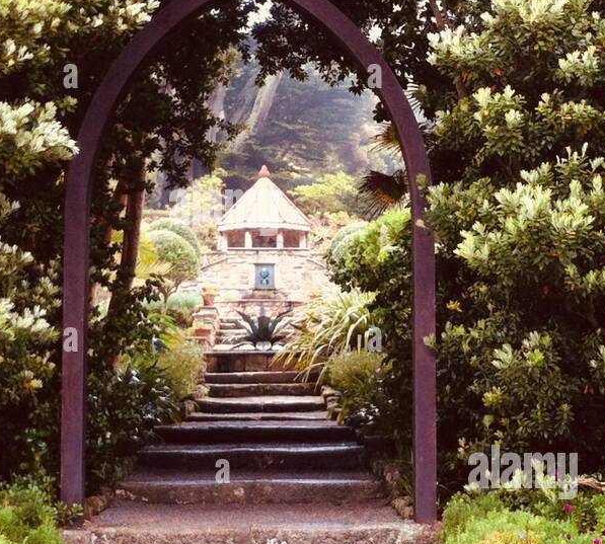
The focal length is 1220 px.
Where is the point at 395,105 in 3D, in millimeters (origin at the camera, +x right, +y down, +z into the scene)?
(670, -1203, 8852)

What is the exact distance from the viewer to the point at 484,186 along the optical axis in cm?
786

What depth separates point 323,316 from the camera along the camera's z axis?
14908mm

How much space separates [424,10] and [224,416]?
541 centimetres

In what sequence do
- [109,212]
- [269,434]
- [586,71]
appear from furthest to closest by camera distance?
[269,434] > [109,212] > [586,71]

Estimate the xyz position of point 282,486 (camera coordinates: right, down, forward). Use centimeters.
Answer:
(-17, 176, 1000)

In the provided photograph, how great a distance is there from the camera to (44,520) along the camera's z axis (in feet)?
24.9

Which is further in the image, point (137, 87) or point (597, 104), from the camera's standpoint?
point (137, 87)

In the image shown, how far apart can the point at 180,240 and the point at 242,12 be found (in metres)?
10.6

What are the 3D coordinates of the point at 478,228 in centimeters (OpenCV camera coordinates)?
(107, -27, 747)

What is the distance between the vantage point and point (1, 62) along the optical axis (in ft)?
24.2

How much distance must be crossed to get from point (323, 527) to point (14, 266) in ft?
9.32

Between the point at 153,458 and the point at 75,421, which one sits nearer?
the point at 75,421

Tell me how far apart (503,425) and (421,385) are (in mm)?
750

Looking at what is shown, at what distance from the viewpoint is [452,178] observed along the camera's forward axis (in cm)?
945

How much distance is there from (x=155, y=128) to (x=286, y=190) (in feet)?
75.6

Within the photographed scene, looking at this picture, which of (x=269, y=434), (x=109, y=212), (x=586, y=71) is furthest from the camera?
(x=269, y=434)

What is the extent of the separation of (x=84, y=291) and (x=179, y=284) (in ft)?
38.5

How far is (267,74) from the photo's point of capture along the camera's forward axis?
1107 cm

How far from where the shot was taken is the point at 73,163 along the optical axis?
28.8ft

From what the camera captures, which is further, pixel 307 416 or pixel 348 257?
pixel 307 416

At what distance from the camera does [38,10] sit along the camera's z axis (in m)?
7.44

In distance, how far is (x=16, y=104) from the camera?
825 centimetres
